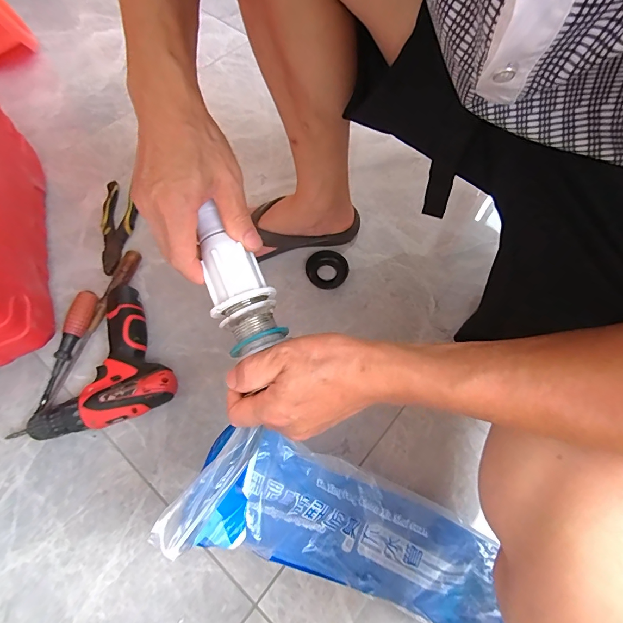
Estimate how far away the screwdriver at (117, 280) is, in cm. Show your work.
Edges: (136, 251), (51, 404)
Real size across the view ≈ 26.5 cm
Apparent size = sqrt((136 - 51)^2 + (404 - 251)^2) = 175 px
Focal length ≈ 370 px
Depth = focal length * real size / apparent size = 370 * 26.5 / 175 = 56.0 cm
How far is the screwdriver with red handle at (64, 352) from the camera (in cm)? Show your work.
Edges: (91, 291), (34, 415)
Real size across the view ≈ 19.7 cm
Apparent size = sqrt((91 - 34)^2 + (415 - 291)^2) = 136 px
Depth = focal length * real size / apparent size = 370 * 19.7 / 136 = 53.6 cm
